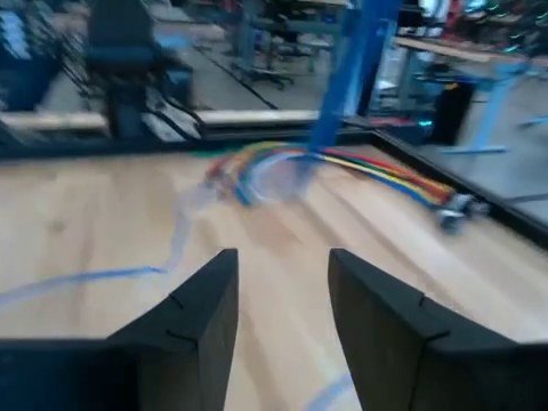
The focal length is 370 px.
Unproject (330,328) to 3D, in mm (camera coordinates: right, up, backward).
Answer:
(38, -84, -254)

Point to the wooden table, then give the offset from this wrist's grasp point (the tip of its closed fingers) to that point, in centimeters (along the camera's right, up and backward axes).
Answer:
(25, 233), offset (-21.9, -0.7, -19.3)

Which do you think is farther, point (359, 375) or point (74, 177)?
point (74, 177)

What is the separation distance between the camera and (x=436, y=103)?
306.7 cm

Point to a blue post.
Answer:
(349,69)

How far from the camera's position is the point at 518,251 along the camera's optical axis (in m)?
0.364

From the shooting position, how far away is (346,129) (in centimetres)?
58.4

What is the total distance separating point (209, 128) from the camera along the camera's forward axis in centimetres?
53.5

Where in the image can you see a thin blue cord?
[59, 283]

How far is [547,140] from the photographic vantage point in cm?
348.2

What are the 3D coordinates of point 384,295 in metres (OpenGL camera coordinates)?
(0.022, -0.018, -0.075)

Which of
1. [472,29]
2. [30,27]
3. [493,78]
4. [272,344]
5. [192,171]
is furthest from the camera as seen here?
[472,29]

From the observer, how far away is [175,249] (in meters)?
0.309

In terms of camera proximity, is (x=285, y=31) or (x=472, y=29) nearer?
(x=472, y=29)

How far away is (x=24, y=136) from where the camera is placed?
1.403 ft

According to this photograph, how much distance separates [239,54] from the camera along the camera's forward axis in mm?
4603

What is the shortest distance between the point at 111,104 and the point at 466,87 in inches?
123.28

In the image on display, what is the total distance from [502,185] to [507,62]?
915 mm

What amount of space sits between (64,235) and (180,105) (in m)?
0.248

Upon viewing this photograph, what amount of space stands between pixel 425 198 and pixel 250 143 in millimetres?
239
